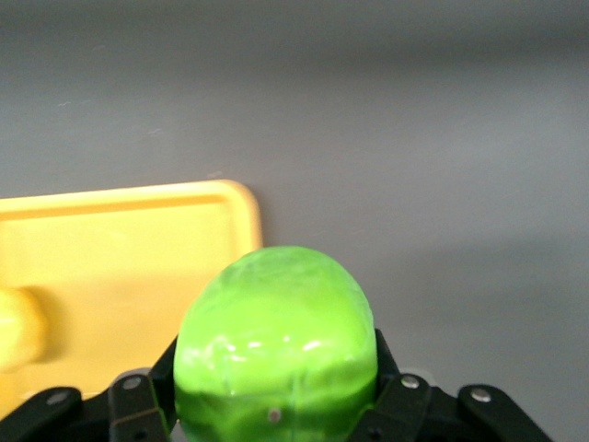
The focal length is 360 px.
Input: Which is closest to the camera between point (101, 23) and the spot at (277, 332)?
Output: the spot at (277, 332)
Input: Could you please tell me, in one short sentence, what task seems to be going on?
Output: A robot gripper seems to be grasping or holding a shiny, rounded object near a tray.
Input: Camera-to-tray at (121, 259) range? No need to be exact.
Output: 16 inches
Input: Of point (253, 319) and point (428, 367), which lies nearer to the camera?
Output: point (253, 319)
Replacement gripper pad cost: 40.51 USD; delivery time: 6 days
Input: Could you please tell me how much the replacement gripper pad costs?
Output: The replacement gripper pad costs 40.51 USD.
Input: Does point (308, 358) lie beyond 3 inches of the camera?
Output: yes
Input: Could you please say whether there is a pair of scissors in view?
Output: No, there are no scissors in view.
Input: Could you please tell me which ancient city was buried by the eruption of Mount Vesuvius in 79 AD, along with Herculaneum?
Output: Pompeii
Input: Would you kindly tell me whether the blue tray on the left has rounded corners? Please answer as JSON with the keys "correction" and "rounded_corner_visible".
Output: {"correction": "The tray is yellow, not blue.", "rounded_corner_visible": true}
